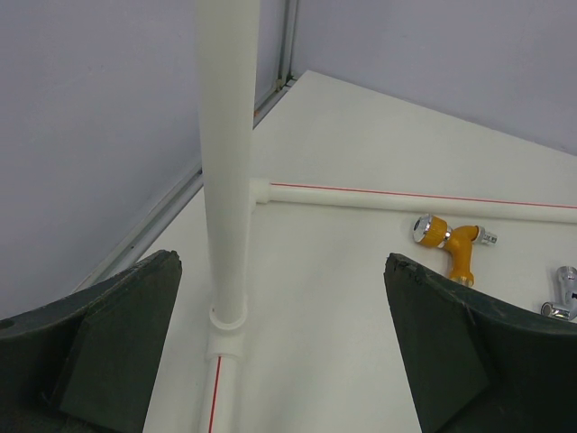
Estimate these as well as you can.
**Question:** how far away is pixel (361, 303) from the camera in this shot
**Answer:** Maybe 38.4 centimetres.

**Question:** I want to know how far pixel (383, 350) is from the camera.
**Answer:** Looks like 35.3 centimetres.

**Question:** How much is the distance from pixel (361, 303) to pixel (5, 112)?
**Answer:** Around 36.3 centimetres, point to point.

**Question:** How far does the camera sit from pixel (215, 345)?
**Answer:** About 32.2 centimetres from the camera.

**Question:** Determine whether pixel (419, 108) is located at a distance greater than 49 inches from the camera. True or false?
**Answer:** false

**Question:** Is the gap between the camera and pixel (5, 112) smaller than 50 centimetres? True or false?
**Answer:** true

